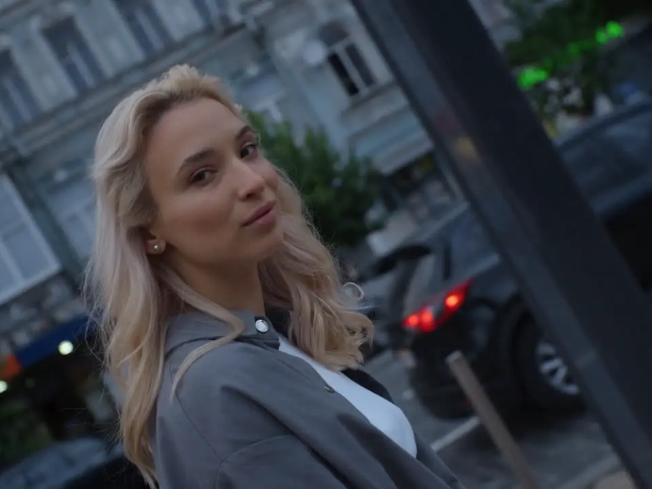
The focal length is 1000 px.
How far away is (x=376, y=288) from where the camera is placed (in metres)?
12.7

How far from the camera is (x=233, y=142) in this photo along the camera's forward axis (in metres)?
1.64

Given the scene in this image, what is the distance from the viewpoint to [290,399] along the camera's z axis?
1421mm

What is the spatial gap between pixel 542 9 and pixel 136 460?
27029 millimetres

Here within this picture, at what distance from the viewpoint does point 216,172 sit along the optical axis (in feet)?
5.26

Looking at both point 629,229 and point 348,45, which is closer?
point 629,229

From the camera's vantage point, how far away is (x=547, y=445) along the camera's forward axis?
21.1ft

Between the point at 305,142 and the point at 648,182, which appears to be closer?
the point at 648,182

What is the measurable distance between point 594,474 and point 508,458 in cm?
91

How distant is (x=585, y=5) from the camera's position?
27.8 metres

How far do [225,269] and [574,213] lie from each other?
1.90 m

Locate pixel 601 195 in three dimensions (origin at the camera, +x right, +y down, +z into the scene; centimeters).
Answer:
(186, -33, 679)

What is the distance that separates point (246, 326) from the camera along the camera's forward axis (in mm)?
1596

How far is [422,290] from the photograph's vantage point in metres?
6.73

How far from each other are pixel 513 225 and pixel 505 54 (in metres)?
23.4

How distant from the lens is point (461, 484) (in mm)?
1837

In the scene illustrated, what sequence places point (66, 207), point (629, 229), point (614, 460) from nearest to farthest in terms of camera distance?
1. point (614, 460)
2. point (629, 229)
3. point (66, 207)

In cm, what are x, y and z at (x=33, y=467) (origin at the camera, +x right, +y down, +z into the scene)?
(-287, 219, 978)

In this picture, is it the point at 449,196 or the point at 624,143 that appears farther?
the point at 449,196

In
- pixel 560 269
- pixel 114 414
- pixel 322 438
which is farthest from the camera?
pixel 560 269

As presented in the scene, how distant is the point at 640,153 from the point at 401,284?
6.19ft

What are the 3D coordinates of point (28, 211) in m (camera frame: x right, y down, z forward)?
(-6.65, -0.74, 22.28)

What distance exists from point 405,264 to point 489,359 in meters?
1.04
